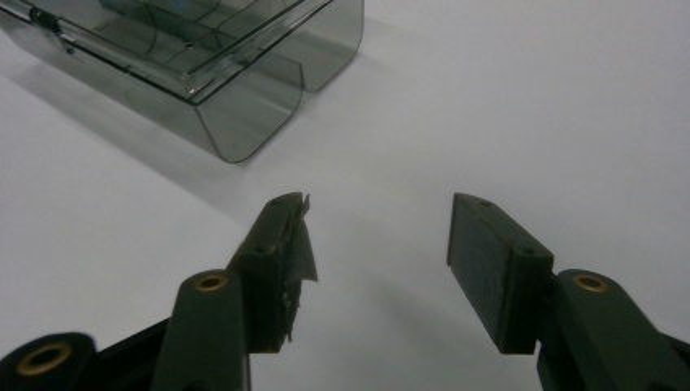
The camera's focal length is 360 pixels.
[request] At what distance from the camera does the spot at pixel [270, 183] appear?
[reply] 6.8 inches
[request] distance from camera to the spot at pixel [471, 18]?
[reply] 9.7 inches
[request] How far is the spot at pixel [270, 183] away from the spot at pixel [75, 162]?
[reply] 4.3 inches
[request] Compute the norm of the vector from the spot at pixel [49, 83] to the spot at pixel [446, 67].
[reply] 9.9 inches
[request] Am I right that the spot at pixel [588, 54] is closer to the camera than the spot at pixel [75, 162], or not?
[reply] No
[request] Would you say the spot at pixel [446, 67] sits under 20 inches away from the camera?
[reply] Yes
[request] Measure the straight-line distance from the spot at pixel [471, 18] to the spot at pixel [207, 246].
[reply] 9.0 inches
